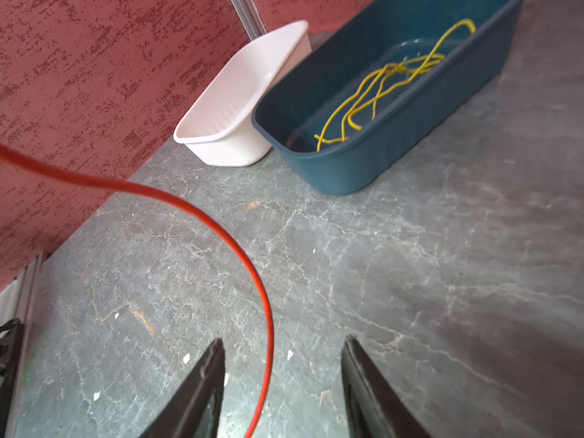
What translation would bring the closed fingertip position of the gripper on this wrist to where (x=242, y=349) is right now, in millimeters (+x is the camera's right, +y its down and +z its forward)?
(-36, 52, 109)

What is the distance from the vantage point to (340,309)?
0.187 metres

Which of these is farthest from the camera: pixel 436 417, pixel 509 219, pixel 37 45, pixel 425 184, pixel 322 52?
pixel 37 45

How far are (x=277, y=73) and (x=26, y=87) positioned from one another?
49.5cm

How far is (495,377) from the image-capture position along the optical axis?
13.6 cm

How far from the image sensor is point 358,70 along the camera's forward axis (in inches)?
12.71

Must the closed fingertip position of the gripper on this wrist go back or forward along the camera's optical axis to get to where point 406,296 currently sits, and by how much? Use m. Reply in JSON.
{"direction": "forward", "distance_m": 0.078}

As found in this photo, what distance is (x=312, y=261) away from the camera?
219mm

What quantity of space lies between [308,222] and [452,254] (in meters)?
0.118

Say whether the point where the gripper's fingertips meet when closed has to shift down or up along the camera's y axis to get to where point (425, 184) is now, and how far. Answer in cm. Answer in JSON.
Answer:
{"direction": "up", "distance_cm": 7.5}

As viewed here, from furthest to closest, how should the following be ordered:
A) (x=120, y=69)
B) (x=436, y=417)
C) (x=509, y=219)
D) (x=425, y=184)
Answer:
(x=120, y=69) → (x=425, y=184) → (x=509, y=219) → (x=436, y=417)

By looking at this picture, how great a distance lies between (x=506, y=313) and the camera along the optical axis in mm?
148

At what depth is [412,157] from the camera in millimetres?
232

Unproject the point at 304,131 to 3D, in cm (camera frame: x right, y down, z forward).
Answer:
(1.5, -10.6, 31.9)

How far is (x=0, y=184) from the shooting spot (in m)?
0.454

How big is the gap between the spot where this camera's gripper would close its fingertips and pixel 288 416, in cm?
10.1

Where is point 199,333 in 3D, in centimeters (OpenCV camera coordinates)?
(-8.8, 10.1, 23.0)

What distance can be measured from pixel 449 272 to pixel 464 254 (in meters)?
0.015

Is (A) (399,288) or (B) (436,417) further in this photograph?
(A) (399,288)

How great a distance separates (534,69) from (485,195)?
0.135 m

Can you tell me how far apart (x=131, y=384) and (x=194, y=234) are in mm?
157

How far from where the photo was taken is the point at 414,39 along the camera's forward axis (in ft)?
1.014

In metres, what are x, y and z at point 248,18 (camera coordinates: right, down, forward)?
(-0.114, -0.482, 0.615)

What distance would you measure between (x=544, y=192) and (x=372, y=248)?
0.114 meters

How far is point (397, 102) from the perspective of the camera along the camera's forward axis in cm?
17.9

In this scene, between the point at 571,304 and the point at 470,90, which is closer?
the point at 571,304
